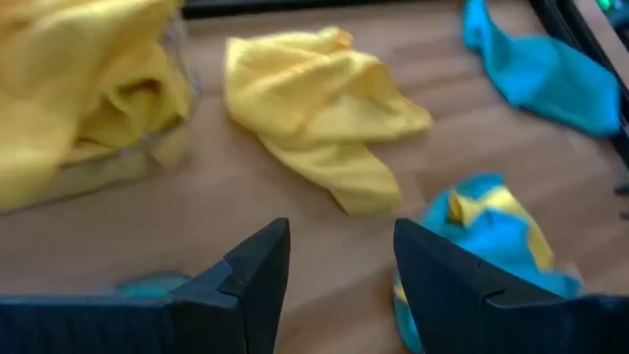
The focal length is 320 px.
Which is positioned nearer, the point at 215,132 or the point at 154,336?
the point at 154,336

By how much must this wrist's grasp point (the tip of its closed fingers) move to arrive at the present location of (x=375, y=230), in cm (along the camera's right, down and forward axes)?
(5.2, 3.5, 22.8)

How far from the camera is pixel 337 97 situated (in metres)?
0.345

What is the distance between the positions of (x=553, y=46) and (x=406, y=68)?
0.261 meters

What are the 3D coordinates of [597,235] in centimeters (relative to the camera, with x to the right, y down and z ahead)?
(38.4, 7.6, 43.1)

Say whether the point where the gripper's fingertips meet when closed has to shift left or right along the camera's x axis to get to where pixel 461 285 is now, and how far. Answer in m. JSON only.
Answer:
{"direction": "right", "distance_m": 0.020}

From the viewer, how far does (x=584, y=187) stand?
1.480 feet

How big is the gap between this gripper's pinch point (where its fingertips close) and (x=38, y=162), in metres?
0.183

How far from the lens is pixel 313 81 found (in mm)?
334

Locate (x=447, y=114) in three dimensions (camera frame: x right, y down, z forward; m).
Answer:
(0.172, -0.086, 0.416)

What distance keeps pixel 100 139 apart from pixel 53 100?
0.037 m

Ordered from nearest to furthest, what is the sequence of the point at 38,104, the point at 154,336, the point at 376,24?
the point at 154,336 → the point at 38,104 → the point at 376,24

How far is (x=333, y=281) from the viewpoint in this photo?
1.012 ft

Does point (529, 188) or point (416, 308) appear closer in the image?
point (416, 308)

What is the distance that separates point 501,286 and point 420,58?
0.425 m

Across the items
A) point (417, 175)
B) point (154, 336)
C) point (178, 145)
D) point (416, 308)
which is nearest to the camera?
point (154, 336)

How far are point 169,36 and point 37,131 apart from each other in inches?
4.30

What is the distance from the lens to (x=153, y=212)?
279 millimetres

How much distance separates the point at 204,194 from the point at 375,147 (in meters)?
0.193

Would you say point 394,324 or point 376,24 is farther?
point 376,24

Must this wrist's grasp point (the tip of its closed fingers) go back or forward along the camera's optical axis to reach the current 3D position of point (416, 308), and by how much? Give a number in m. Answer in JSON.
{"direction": "back", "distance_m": 0.021}

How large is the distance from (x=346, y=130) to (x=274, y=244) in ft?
0.871

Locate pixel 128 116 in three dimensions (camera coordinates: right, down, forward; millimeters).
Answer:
(-137, -46, 229)

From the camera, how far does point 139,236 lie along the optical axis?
0.889 ft

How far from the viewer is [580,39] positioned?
1.778 ft

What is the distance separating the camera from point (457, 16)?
1.572 feet

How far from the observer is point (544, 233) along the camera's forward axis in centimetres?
40.5
